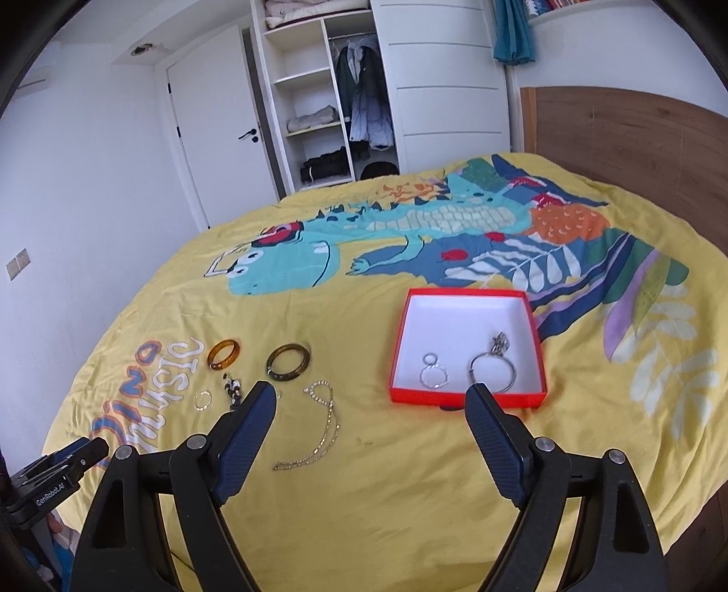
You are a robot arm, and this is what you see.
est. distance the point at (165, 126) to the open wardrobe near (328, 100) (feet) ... 4.9
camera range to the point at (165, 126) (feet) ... 5.0
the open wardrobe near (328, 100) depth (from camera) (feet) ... 5.2
